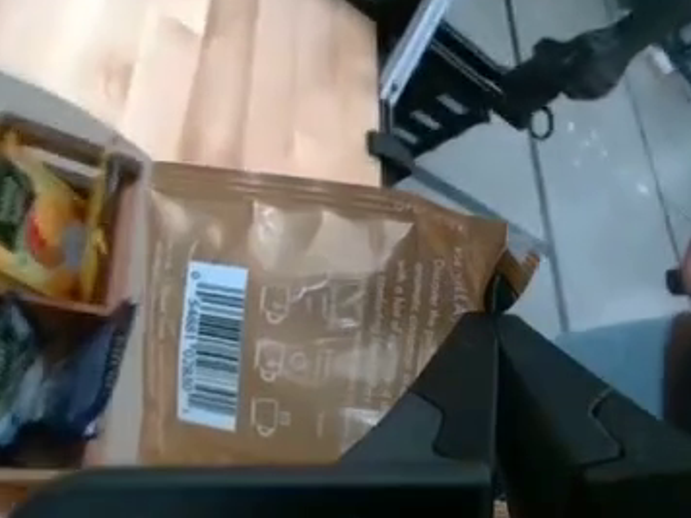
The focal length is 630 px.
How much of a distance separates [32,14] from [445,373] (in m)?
0.433

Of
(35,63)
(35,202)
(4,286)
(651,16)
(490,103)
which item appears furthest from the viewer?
(490,103)

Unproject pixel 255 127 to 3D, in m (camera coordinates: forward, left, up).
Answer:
(0.515, 0.070, 0.106)

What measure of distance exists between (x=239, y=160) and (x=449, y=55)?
375mm

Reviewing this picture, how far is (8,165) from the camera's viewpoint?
0.314 metres

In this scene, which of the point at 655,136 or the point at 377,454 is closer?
the point at 377,454

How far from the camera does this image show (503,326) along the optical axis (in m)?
0.096

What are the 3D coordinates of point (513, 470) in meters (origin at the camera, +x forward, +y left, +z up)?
(0.085, -0.023, -0.029)

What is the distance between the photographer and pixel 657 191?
4076 mm

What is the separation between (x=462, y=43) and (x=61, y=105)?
1.738 feet

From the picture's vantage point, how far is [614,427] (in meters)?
0.063

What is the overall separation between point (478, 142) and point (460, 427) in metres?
2.611

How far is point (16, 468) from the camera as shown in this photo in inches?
11.10

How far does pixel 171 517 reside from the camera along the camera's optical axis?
0.036 meters

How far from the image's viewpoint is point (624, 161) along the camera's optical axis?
12.523 feet

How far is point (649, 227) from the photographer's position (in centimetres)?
367.5

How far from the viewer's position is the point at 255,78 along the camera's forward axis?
536 millimetres

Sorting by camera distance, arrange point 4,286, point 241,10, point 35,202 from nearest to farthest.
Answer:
point 4,286, point 35,202, point 241,10

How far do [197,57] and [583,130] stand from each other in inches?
134.47

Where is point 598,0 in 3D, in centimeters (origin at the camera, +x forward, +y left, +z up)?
(478.2, -204.7, 209.7)

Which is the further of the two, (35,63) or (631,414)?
(35,63)

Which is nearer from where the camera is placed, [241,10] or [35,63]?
[35,63]

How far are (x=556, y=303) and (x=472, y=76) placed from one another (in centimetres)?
195.7
